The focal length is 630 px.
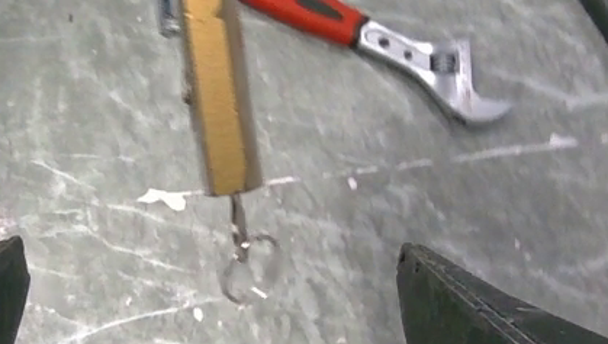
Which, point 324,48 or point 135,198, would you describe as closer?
point 135,198

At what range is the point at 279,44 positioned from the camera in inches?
19.43

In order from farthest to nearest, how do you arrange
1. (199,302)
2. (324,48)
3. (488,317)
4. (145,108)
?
(324,48)
(145,108)
(199,302)
(488,317)

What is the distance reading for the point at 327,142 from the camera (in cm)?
46.8

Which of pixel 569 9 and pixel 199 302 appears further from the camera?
pixel 569 9

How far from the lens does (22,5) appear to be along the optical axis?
0.476 metres

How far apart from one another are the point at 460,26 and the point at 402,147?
12.1cm

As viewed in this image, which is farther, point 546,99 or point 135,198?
point 546,99

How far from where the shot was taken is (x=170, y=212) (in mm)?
431

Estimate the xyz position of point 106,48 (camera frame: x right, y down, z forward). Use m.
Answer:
(-0.152, -0.095, 0.472)

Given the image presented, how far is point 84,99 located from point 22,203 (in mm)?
90

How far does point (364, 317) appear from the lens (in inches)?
16.68

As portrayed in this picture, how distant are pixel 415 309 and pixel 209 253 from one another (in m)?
0.300

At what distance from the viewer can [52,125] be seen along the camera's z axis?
443mm

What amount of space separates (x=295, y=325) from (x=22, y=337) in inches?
6.97

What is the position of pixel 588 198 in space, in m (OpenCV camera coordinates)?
(0.204, 0.019, 0.481)

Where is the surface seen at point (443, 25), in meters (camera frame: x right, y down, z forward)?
(0.110, -0.117, 0.521)

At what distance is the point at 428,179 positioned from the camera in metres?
0.468

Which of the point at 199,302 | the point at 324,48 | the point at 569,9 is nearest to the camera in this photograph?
the point at 199,302

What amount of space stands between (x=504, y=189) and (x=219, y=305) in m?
0.222

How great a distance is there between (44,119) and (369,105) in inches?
9.52

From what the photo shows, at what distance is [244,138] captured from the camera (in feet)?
0.493

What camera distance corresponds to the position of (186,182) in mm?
441
